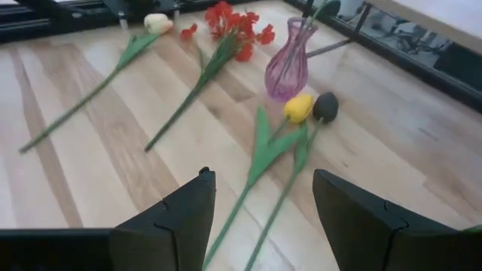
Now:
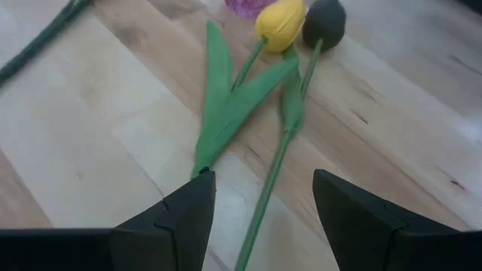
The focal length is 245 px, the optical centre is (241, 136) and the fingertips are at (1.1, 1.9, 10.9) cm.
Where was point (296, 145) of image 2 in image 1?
[302, 175]
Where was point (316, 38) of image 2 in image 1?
[319, 116]
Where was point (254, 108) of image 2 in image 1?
[279, 154]
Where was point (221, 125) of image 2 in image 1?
[262, 161]
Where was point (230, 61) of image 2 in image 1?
[268, 128]
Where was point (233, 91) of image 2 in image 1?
[269, 144]
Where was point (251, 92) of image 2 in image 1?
[279, 145]
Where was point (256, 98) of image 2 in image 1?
[281, 149]
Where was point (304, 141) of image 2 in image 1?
[307, 173]
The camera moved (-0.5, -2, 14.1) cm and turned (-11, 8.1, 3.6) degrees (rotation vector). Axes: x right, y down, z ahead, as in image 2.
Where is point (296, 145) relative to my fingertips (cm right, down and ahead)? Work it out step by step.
In image 1: (302, 175)
Lens distortion: small
Corrected for the turn = (302, 175) rotated by (11, -8.1, -3.6) degrees = (266, 125)
Parallax in x = 266 − 296 = -30 px
Pixels from centre = 266 − 241 = 25 px
Depth = (focal length × move right − pixels from centre × move ahead) / parallax = (245 × (-0.5) − 25 × 14.1) / (-30) = (-122.5 − 352.5) / (-30) = -475 / (-30) = 15.8 cm
Right of the camera = (x − centre x) × depth / focal length = (296 − 241) × 15.8 / 245 = 3.5 cm
Down from the camera = (y − centre y) × depth / focal length = (145 − 136) × 15.8 / 245 = 0.6 cm
From the fingertips = (right, down, depth) − fingertips = (3.5, 0.6, 15.8) − (1.1, 1.9, 10.9) = (2.4, -1.3, 4.9) cm
Between the fingers? no
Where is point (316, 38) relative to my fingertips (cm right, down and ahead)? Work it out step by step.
In image 1: (319, 116)
Lens distortion: small
Corrected for the turn = (319, 116) rotated by (11, -8.1, -3.6) degrees = (281, 65)
Parallax in x = 281 − 316 = -35 px
Pixels from centre = 281 − 241 = 40 px
Depth = (focal length × move right − pixels from centre × move ahead) / parallax = (245 × (-0.5) − 40 × 14.1) / (-35) = (-122.5 − 564) / (-35) = -686.5 / (-35) = 19.6 cm
Right of the camera = (x − centre x) × depth / focal length = (316 − 241) × 19.6 / 245 = 6.0 cm
Down from the camera = (y − centre y) × depth / focal length = (38 − 136) × 19.6 / 245 = -7.8 cm
From the fingertips = (right, down, depth) − fingertips = (6.0, -7.8, 19.6) − (1.1, 1.9, 10.9) = (4.9, -9.7, 8.7) cm
Between the fingers? no
